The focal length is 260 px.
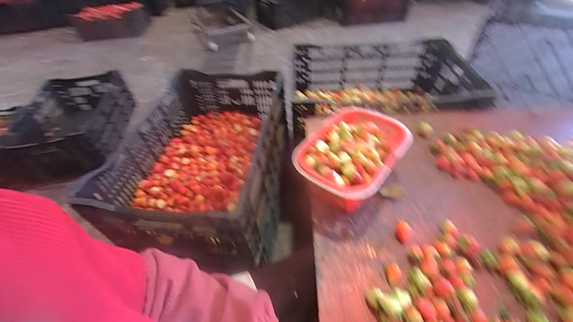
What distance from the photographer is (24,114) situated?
4.075 feet

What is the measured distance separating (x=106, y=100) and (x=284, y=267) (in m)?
1.27

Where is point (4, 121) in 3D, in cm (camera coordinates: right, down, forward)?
(-133.4, -18.8, 122.5)

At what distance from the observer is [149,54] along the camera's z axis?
198.0 centimetres

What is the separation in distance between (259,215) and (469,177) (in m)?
0.49

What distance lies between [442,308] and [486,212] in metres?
0.23

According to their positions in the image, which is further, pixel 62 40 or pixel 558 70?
pixel 62 40

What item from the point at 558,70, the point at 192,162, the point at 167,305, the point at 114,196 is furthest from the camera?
the point at 558,70

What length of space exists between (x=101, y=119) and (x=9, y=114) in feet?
1.50

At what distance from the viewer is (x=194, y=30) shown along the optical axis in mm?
2068

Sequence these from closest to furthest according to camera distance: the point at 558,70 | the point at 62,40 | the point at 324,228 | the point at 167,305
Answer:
the point at 167,305 < the point at 324,228 < the point at 558,70 < the point at 62,40

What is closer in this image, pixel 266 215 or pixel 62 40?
pixel 266 215

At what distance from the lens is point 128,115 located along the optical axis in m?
1.45

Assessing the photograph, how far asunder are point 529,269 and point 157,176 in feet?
2.76

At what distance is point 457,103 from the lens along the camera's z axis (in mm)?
725

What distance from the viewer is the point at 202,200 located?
0.68 meters

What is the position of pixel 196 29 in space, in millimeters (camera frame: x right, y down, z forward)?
(-722, -1052, 2072)

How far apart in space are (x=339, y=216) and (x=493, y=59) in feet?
3.00

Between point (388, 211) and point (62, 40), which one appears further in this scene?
point (62, 40)

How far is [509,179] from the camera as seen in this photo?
535 millimetres

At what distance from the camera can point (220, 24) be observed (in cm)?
218.7

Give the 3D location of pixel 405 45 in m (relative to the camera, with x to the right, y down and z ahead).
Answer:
(0.434, -0.420, 0.945)

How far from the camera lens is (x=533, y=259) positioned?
43.0cm
